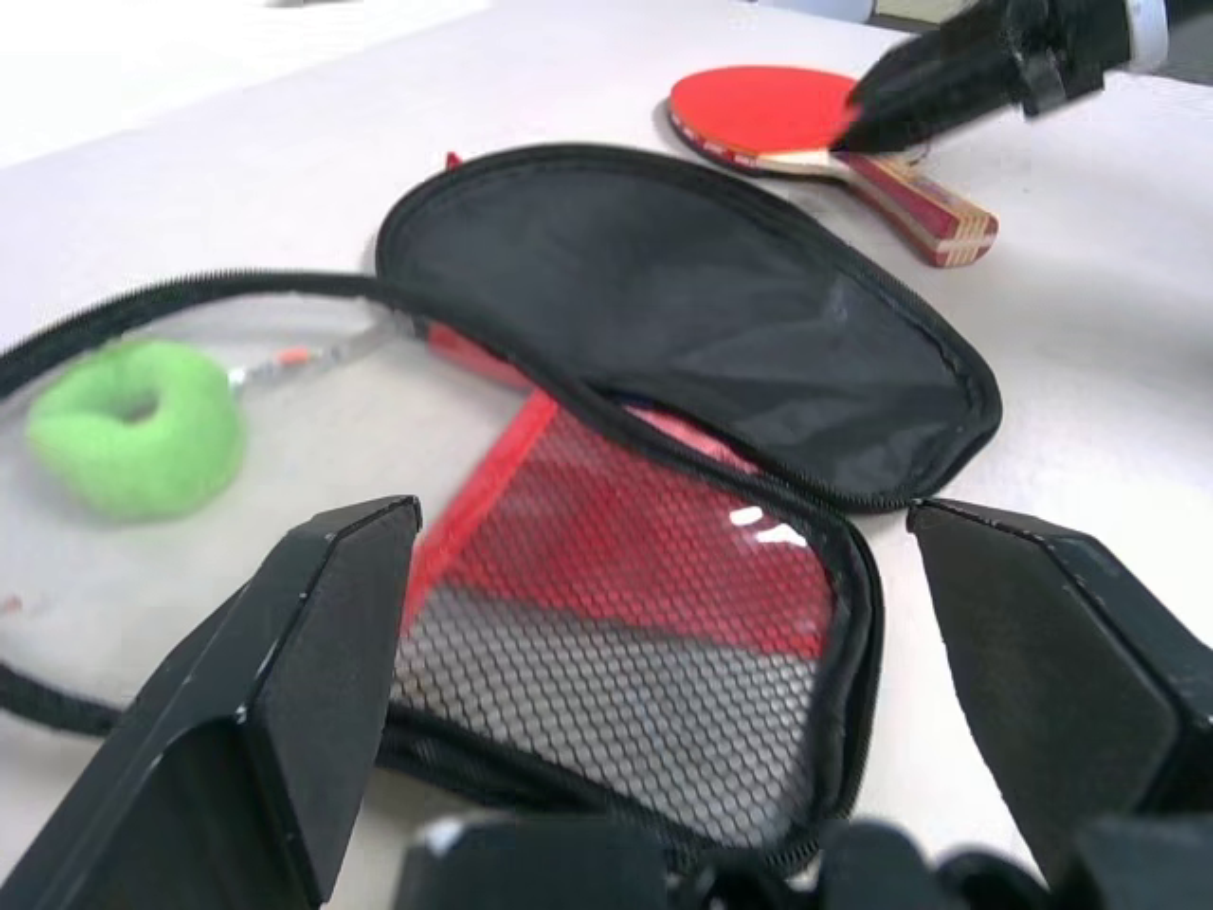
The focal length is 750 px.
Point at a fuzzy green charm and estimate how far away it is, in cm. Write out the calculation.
Pixel: (137, 427)
Opposite edges: (76, 494), (214, 365)
Apparent size = √((214 − 76)² + (494 − 365)²) = 189 px
Real size ≈ 4.6 cm
Depth = focal length × real size ÷ apparent size = 750 × 4.6 ÷ 189 = 18.3 cm
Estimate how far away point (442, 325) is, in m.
0.24
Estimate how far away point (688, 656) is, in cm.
16.2
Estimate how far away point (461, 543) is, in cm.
17.4
